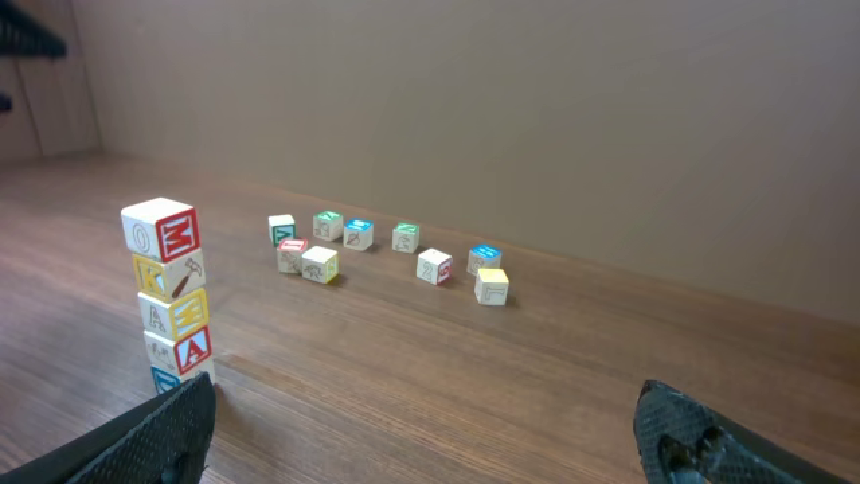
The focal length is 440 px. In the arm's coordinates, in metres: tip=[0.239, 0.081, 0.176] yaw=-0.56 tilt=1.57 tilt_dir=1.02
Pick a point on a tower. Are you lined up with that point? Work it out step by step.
Tower: pixel (169, 296)
Spot straight below the gripper: below the image
Gap right in the image ~ -0.161 m
Gap up in the image ~ 0.170 m
Image right, in the arm's axes = (cos(yaw), sin(yaw)) = (cos(-0.56), sin(-0.56)) = (0.847, -0.531)
Image up, in the arm's axes = (-sin(yaw), cos(yaw)) = (0.531, 0.847)
Move = gap right * image right + gap up * image up = -0.161 * (0.847, -0.531) + 0.170 * (0.531, 0.847) = (-0.046, 0.229) m
Target = tip + move = (0.239, 0.081) + (-0.046, 0.229) = (0.193, 0.310) m
Distance to move = sqrt((-0.046)**2 + 0.229**2) = 0.234 m
Lined up (within 0.02 m)? 0.234 >= 0.02, so no
